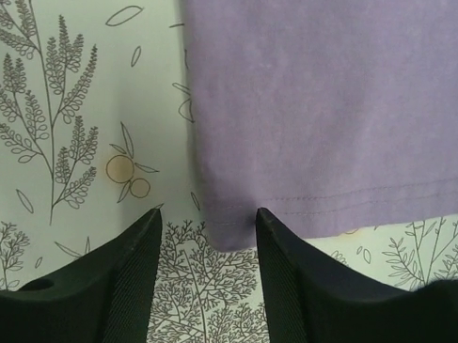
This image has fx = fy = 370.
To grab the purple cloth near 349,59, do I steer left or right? Pretty sure it's right.
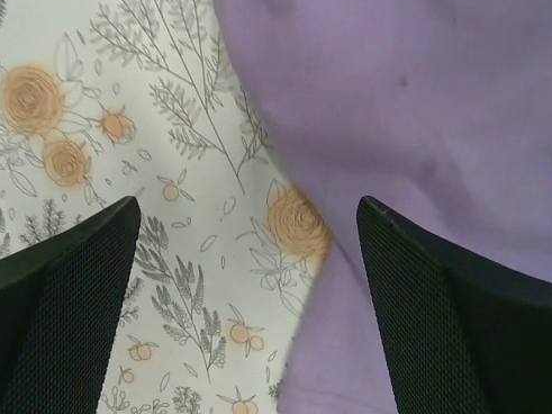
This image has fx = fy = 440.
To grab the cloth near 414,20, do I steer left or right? Pretty sure it's right.
